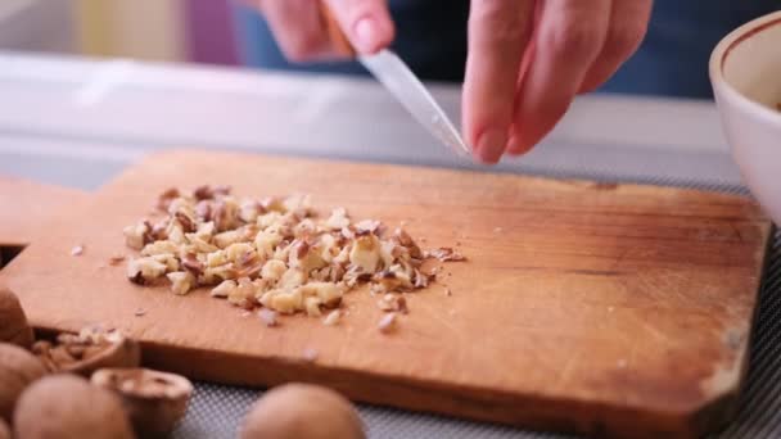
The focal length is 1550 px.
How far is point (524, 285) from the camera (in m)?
0.596
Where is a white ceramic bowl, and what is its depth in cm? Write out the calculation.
Location: (752, 104)
Edge pixels: (744, 25), (777, 222)
Size in pixels = √((777 - 744)² + (222 - 25)²) = 200 px
True size ≈ 7.6 cm
Depth = focal length × true size / size in pixels = 1550 × 7.6 / 200 = 58.9 cm
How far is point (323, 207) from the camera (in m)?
0.674
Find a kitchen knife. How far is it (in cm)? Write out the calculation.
Location: (400, 86)
Edge pixels: (320, 10), (470, 154)
Size in pixels = √((470 - 320)² + (154 - 10)²) = 208 px
True size ≈ 9.1 cm
Depth = focal length × true size / size in pixels = 1550 × 9.1 / 208 = 67.8 cm
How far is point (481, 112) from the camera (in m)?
0.622
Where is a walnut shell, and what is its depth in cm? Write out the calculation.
Location: (87, 351)
Edge pixels: (35, 353), (140, 349)
Size in pixels = √((140 - 35)² + (353 - 349)²) = 105 px
True size ≈ 3.8 cm
Depth = focal length × true size / size in pixels = 1550 × 3.8 / 105 = 56.1 cm
